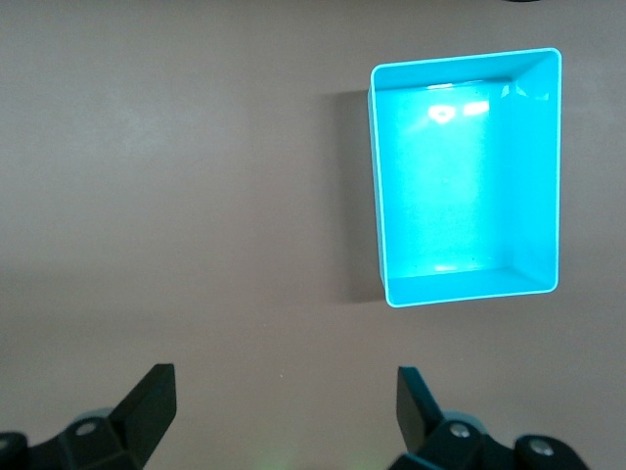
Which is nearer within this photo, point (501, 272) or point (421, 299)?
point (421, 299)

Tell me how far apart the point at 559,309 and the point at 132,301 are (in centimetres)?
72.0

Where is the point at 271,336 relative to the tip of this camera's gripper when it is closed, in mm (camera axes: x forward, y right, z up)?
(477, -64, -109)

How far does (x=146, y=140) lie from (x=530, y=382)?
2.497ft

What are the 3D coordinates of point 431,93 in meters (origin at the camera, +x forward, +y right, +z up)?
(0.574, 0.177, 0.218)

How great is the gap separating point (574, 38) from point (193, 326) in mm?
747

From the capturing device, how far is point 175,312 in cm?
63.2

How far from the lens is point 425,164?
0.593 metres

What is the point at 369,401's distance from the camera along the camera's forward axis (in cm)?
66.4

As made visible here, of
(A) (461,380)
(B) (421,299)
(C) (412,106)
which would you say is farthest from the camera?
(A) (461,380)

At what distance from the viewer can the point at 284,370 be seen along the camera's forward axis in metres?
0.652

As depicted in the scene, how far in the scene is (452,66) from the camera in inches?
19.30

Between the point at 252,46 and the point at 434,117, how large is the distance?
0.968 feet

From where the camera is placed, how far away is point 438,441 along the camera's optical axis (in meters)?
0.100

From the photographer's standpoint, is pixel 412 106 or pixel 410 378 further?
pixel 412 106

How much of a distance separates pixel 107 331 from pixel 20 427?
0.248 metres

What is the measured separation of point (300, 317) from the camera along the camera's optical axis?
635 millimetres

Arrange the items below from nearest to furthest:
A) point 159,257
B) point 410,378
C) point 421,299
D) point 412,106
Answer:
point 410,378 → point 421,299 → point 412,106 → point 159,257

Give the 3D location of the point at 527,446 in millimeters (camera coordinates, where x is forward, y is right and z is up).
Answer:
(95, 54, -54)

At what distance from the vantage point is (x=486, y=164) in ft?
1.948

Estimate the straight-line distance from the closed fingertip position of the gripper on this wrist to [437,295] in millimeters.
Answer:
425

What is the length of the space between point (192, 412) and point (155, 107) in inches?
20.38

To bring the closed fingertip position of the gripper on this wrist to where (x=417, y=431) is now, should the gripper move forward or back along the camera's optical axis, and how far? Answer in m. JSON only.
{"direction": "back", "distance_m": 0.045}

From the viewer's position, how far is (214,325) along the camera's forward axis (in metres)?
0.637

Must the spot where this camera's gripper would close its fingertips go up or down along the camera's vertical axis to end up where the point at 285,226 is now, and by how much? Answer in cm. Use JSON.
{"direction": "up", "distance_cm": 7.6}

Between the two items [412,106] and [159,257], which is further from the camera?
[159,257]

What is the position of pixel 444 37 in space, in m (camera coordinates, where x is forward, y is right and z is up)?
(0.560, 0.192, 0.296)
